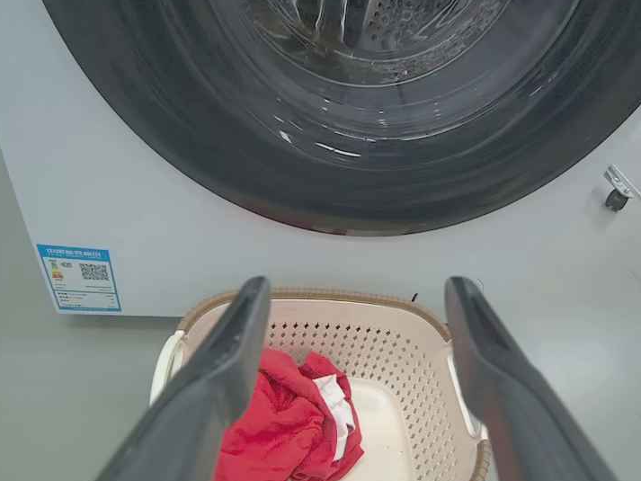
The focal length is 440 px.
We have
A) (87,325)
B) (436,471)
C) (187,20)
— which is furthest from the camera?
(87,325)

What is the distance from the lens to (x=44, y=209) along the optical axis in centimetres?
45.6

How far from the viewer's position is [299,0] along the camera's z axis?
367 mm

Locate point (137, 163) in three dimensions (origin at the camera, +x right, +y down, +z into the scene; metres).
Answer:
(-0.169, -0.072, 0.424)

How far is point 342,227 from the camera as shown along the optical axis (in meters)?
0.445

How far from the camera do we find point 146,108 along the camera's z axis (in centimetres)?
36.5

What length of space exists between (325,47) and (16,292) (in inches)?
20.30

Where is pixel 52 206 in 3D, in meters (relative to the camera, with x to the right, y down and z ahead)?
(-0.267, -0.034, 0.454)

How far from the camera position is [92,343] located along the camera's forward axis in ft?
1.846

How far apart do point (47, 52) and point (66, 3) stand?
59 millimetres

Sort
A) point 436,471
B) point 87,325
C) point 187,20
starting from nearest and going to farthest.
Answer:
point 187,20
point 436,471
point 87,325

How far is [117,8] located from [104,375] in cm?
40.7

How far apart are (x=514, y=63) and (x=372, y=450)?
0.445 m

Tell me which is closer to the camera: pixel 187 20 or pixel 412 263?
pixel 187 20

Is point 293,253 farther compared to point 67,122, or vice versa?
point 293,253

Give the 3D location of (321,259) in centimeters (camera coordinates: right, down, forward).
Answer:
(0.3, 2.2, 52.1)

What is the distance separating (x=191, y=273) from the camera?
1.734 ft

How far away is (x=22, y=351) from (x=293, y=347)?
0.329 metres

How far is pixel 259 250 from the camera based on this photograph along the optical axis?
1.660 ft

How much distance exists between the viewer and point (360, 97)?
403mm

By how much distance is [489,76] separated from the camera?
40.3 cm

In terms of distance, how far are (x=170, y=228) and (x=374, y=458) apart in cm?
35.3

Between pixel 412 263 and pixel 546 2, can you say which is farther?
pixel 412 263
